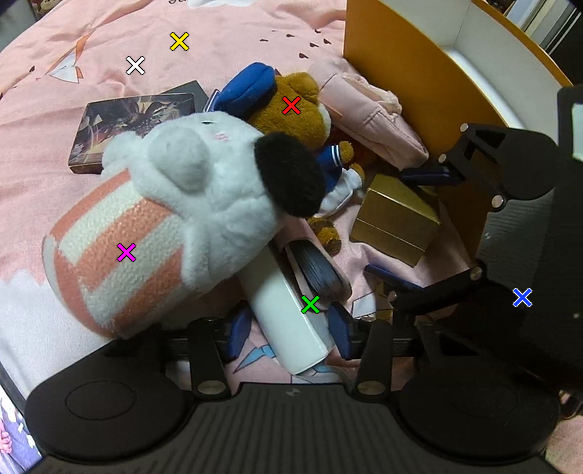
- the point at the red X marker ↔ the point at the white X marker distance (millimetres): 224
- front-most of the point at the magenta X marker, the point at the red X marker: point at the magenta X marker
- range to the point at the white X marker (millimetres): 210
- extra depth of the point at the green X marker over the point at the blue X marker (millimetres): 48
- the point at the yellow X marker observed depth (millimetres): 242
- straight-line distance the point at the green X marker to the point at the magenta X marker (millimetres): 83
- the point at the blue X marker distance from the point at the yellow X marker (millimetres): 387
